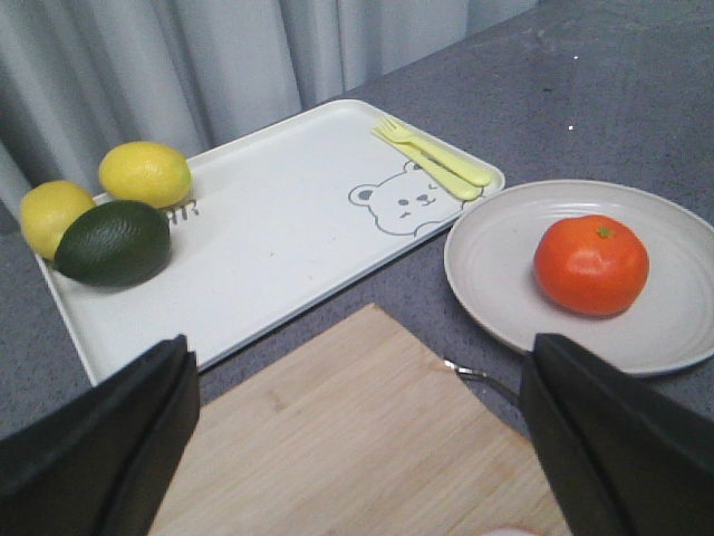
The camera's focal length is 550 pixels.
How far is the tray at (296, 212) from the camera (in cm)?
50.1
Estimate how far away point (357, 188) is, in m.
0.524
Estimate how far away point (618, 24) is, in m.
0.793
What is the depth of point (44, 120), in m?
0.502
